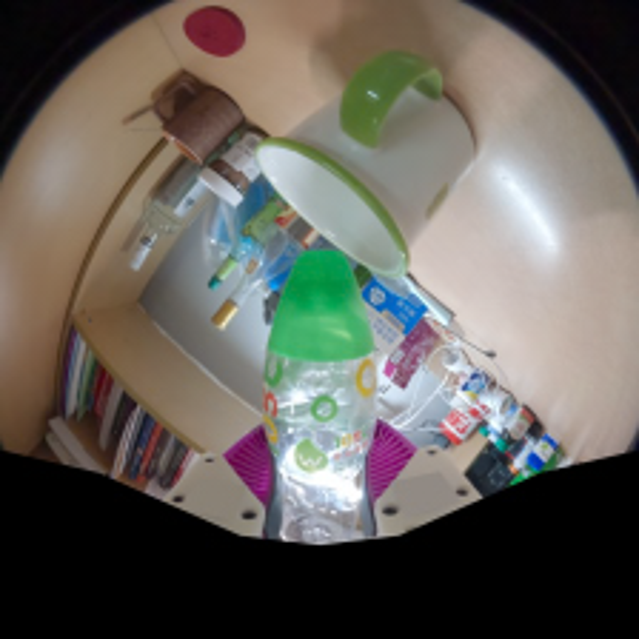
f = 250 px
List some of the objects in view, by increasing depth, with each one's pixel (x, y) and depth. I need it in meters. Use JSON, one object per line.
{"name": "book", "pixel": [124, 409], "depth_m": 0.328}
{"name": "clear glass bottle", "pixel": [175, 203], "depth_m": 0.338}
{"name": "book", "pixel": [146, 429], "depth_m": 0.341}
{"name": "book", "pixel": [155, 437], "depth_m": 0.350}
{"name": "book", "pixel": [164, 440], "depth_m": 0.371}
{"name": "book", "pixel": [178, 452], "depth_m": 0.382}
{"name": "white cable", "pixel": [403, 417], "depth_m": 0.743}

